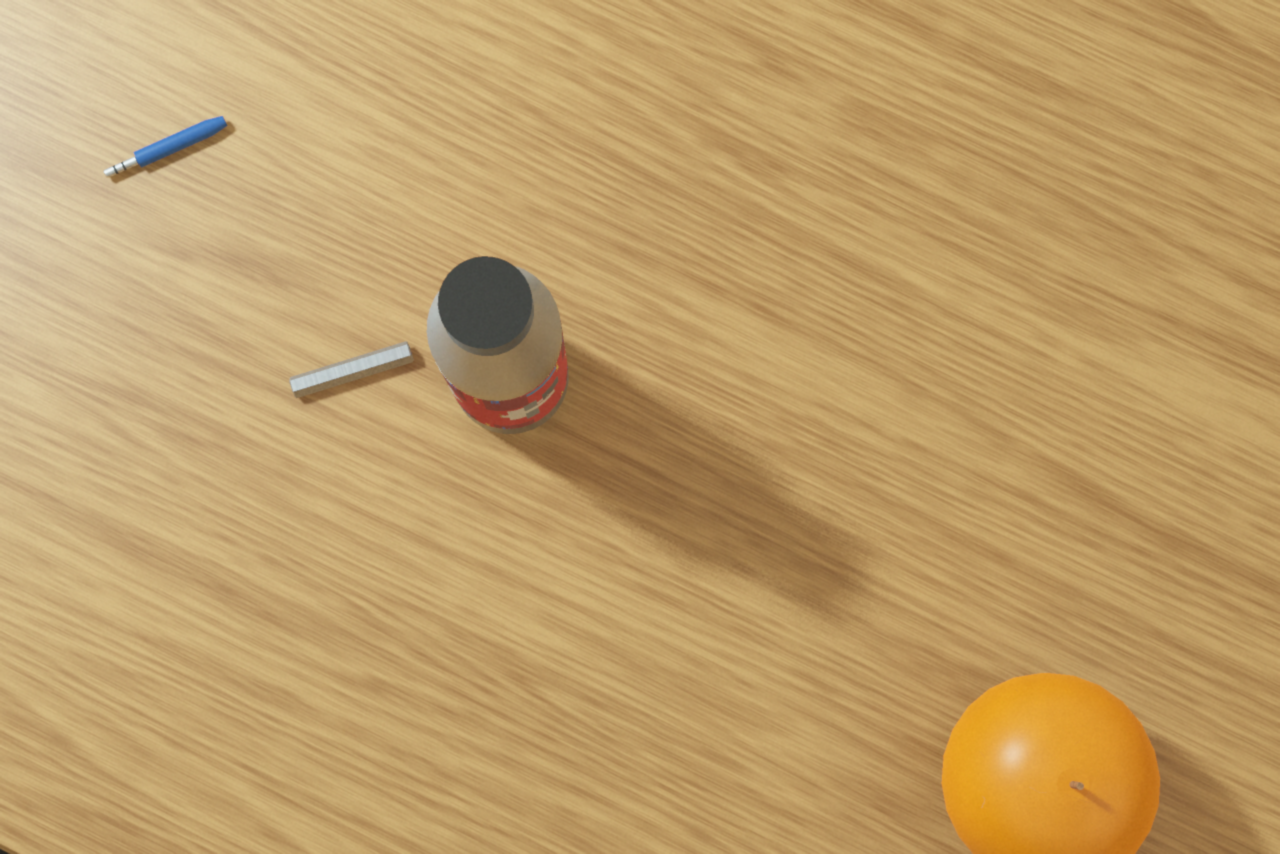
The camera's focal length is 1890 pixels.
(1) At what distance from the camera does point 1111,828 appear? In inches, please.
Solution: 25.6 inches
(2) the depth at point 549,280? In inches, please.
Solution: 29.3 inches
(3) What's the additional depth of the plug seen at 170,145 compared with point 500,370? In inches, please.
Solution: 4.7 inches
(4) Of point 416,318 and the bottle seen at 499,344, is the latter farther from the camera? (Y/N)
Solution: N
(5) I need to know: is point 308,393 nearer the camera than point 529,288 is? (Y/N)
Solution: N
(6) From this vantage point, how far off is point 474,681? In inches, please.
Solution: 28.4 inches
